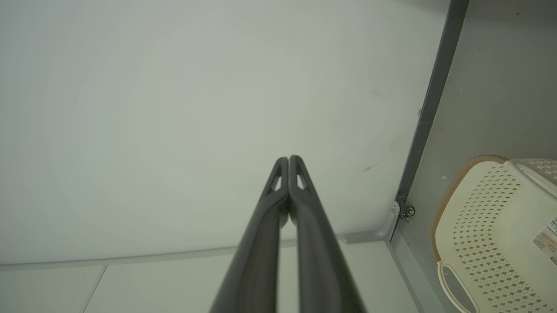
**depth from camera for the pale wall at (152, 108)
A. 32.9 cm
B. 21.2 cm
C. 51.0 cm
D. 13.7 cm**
C.

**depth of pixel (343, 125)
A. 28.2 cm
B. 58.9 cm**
B.

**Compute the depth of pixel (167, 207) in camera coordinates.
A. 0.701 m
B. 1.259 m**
A.

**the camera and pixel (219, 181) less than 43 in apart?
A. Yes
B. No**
A.

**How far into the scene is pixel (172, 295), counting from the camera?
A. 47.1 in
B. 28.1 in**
B.

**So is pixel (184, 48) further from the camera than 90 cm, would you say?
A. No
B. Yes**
A.

